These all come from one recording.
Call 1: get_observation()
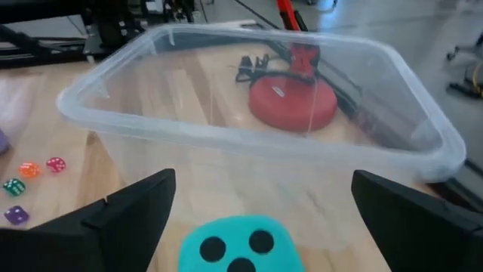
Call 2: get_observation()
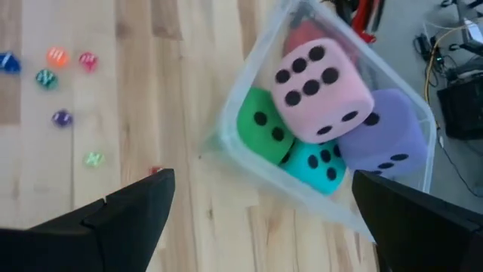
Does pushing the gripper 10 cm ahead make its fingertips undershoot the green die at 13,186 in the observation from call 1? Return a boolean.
true
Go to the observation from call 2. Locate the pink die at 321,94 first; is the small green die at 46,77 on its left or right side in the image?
left
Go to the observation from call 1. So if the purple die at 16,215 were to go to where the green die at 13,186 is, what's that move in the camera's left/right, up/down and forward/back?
left 2.8 cm, up 2.4 cm, forward 2.7 cm
